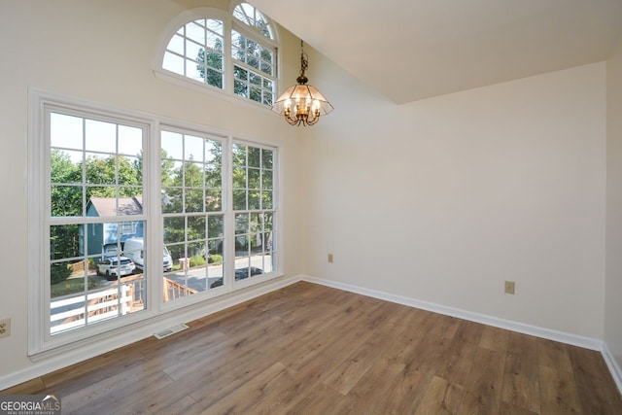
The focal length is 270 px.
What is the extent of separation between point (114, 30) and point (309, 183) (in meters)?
2.79

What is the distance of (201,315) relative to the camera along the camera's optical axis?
9.82ft

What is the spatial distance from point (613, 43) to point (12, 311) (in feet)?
15.5

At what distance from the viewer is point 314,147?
13.8 ft

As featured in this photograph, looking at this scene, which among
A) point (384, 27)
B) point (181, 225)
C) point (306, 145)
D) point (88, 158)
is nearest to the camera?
point (384, 27)

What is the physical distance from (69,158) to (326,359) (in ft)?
8.58

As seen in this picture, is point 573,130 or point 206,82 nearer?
point 573,130

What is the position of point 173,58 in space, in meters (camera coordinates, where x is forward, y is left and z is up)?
(2.72, 1.37, 1.48)

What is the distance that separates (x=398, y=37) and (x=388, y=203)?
1958 mm

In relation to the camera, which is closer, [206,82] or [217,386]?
[217,386]

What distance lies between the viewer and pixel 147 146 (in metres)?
2.59

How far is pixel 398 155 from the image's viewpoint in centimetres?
341

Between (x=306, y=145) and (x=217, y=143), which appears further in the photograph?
(x=306, y=145)

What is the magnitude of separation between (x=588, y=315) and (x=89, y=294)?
4.30 metres

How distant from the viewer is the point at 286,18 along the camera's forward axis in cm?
181

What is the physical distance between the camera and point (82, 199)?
2.24m

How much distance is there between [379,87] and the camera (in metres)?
2.88

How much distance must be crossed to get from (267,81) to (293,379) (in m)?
3.49

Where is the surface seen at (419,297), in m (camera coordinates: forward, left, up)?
(3.30, -1.31, -1.09)

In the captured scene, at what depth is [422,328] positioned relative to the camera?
2785 millimetres

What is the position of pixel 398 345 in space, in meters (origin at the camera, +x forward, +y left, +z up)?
(2.45, -0.79, -1.24)

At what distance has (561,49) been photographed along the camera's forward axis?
83.5 inches

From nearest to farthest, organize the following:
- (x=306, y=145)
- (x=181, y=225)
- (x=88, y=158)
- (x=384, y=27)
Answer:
(x=384, y=27)
(x=88, y=158)
(x=181, y=225)
(x=306, y=145)
